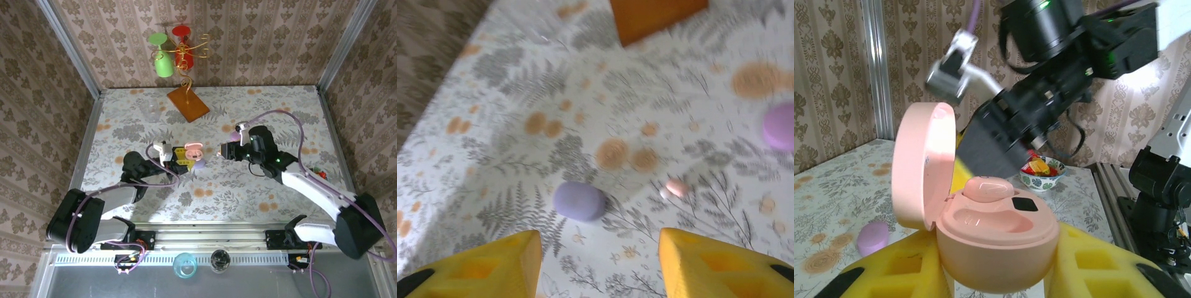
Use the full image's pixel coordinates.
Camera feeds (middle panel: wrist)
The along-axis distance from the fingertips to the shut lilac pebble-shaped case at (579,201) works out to 14.1 centimetres.
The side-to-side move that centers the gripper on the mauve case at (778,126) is 15.3 centimetres right.
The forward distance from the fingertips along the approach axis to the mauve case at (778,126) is 12.1 centimetres.
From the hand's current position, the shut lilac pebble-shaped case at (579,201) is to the left.
